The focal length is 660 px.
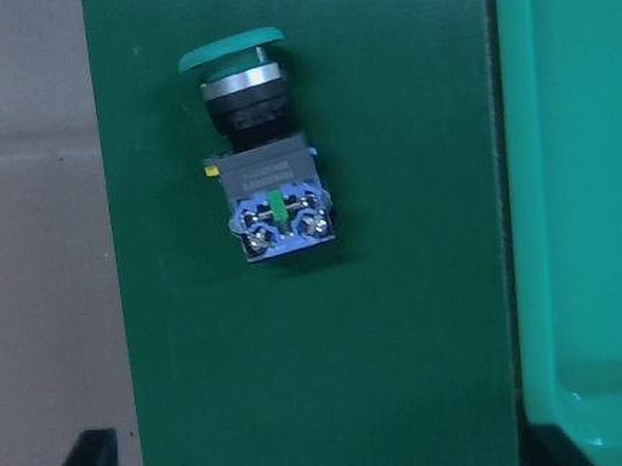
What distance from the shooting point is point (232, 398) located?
0.869 feet

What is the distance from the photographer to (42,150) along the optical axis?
0.32m

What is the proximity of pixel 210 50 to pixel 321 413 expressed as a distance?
0.15 m

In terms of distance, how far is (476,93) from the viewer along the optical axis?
9.53 inches

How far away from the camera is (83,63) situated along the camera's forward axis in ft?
1.03

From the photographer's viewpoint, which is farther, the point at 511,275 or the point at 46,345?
the point at 46,345

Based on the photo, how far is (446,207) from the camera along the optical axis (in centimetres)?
25.0

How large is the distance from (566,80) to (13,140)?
26.9 centimetres

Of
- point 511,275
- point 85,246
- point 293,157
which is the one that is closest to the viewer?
point 293,157

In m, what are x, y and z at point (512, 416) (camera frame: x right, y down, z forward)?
(0.078, 0.071, 0.265)

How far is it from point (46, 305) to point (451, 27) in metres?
0.24

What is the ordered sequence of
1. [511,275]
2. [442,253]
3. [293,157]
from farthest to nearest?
1. [511,275]
2. [442,253]
3. [293,157]

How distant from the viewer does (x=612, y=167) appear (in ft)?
1.04

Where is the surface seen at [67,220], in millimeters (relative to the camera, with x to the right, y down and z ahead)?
(-123, -6, 328)

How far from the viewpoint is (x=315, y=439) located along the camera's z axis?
0.27m

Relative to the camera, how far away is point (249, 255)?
0.24 metres

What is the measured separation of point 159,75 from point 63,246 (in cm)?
13.1

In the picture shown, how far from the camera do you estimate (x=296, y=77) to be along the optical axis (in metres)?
0.24

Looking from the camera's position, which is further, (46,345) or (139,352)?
(46,345)

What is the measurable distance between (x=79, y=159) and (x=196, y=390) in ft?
0.44

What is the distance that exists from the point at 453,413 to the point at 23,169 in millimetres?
232

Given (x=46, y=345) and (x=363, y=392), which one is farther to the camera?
(x=46, y=345)

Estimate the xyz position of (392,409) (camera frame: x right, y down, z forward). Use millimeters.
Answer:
(32, 69, 265)
